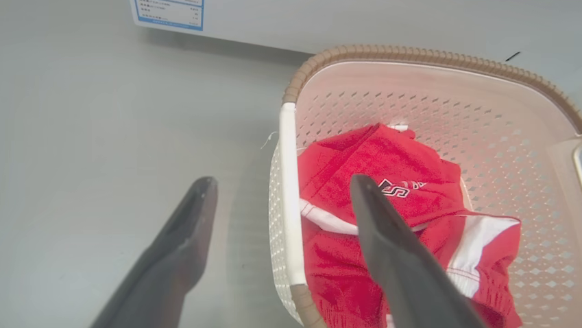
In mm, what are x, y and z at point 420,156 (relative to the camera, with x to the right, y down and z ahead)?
(134, -7, 348)

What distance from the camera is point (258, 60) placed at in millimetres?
438

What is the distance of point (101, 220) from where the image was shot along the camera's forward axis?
34.0 cm

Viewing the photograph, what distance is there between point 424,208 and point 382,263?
0.867 ft

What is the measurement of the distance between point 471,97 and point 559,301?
21.5cm

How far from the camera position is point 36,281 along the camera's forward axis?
0.308 meters

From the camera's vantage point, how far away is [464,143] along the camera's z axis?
1.341 feet

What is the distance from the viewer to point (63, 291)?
1.016 ft

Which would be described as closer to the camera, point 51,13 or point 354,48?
point 354,48

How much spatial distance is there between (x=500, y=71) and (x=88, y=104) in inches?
17.11

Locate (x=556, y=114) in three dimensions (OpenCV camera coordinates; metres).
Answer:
(0.265, -0.049, 0.328)

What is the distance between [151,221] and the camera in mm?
350

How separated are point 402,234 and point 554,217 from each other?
1.205ft

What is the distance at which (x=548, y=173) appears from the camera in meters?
0.355

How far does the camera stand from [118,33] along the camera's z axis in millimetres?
410

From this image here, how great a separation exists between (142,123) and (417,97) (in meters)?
0.305

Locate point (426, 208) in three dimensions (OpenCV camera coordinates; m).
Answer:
(0.129, 0.042, 0.321)

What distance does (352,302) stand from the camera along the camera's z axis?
0.315 m

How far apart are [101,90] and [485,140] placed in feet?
1.495

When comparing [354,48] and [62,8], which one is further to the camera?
[62,8]
